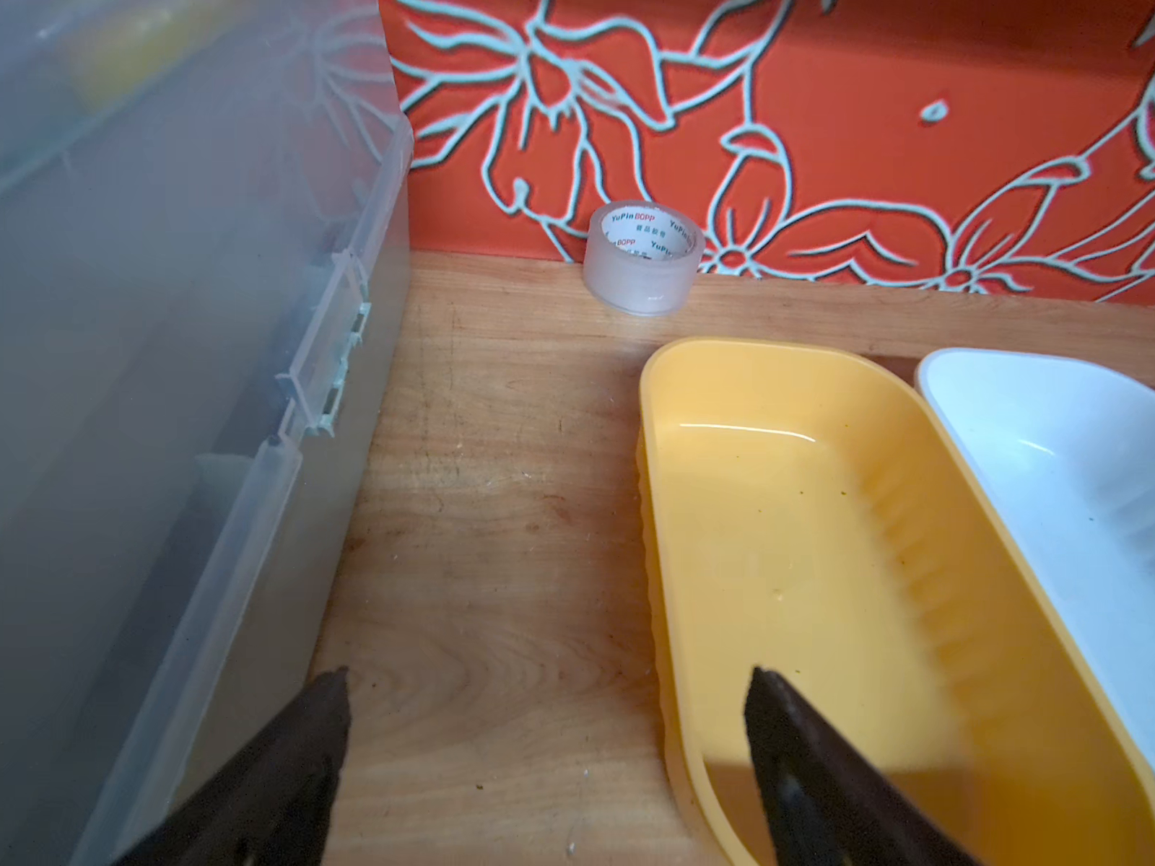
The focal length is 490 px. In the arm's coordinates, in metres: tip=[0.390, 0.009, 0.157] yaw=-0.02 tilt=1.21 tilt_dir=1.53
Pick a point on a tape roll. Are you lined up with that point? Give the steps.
Tape roll: pixel (647, 272)
Going straight down, the gripper lands at: (518, 799)
Gap right in the image ≈ 0.089 m
Gap up in the image ≈ 0.311 m
Image right, in the arm's axes = (cos(yaw), sin(yaw)) = (cos(-0.02), sin(-0.02)) = (1.000, -0.020)
Image up, in the arm's axes = (-sin(yaw), cos(yaw)) = (0.020, 1.000)
Move = gap right × image right + gap up × image up = 0.089 × (1.000, -0.020) + 0.311 × (0.020, 1.000) = (0.095, 0.309) m
New position = tip + move = (0.390, 0.009) + (0.095, 0.309) = (0.485, 0.318) m
Distance to move = √(0.095² + 0.309²) = 0.323 m
Lined up (within 0.02 m)? 0.323 ≥ 0.02, so no
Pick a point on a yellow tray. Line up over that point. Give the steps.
Yellow tray: pixel (835, 563)
Going straight down, the gripper lands at: (518, 799)
Gap right in the image ≈ 0.174 m
Gap up in the image ≈ 0.102 m
Image right, in the arm's axes = (cos(yaw), sin(yaw)) = (cos(-0.02), sin(-0.02)) = (1.000, -0.020)
Image up, in the arm's axes = (-sin(yaw), cos(yaw)) = (0.020, 1.000)
Move = gap right × image right + gap up × image up = 0.174 × (1.000, -0.020) + 0.102 × (0.020, 1.000) = (0.176, 0.099) m
New position = tip + move = (0.390, 0.009) + (0.176, 0.099) = (0.566, 0.108) m
Distance to move = √(0.176² + 0.099²) = 0.202 m
Lined up before the move (within 0.02 m)? 0.202 ≥ 0.02, so no
